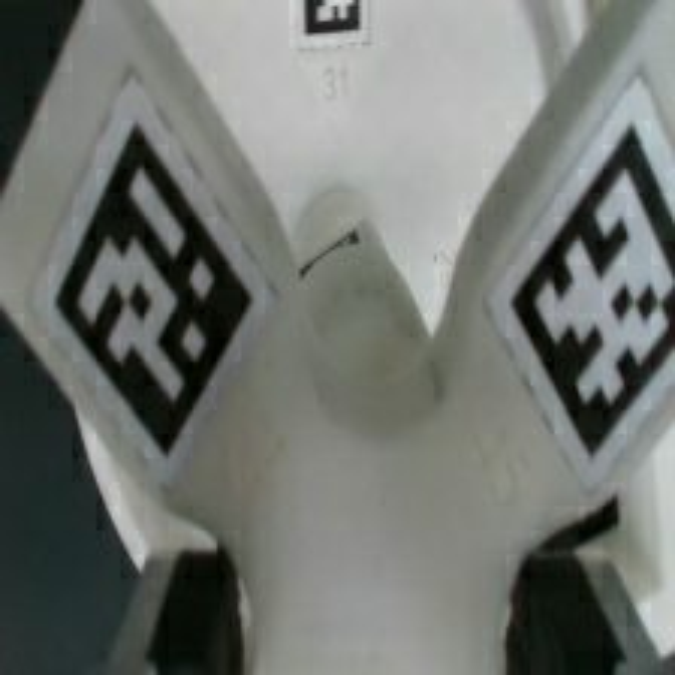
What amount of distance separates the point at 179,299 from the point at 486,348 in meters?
0.041

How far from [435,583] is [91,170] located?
2.29 inches

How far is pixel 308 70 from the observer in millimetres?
175

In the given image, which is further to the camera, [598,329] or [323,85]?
[323,85]

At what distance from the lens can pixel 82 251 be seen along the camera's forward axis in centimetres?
6.0

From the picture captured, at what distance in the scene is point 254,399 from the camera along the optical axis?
67 mm

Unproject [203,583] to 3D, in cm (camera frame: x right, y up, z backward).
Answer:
(-2.2, -2.3, -7.6)

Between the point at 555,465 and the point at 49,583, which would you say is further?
the point at 49,583

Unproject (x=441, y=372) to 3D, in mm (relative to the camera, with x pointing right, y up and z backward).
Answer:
(14, -3, -69)

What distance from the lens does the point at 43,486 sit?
0.655 ft

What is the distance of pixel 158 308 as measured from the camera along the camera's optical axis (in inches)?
2.45

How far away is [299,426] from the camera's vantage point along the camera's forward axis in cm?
6.8

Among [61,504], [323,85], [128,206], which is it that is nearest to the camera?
[128,206]

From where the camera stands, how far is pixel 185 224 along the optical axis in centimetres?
6.0

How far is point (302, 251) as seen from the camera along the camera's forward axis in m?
0.167

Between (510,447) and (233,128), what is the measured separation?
137mm

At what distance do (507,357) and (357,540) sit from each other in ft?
0.089

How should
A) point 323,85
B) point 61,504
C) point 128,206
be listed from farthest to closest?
point 61,504
point 323,85
point 128,206

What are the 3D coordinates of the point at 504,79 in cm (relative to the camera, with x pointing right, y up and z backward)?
(6.1, 5.4, -18.0)

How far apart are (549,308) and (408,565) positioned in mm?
30

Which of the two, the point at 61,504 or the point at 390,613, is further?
the point at 61,504

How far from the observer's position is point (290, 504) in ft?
0.234

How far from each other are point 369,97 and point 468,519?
12.5 centimetres
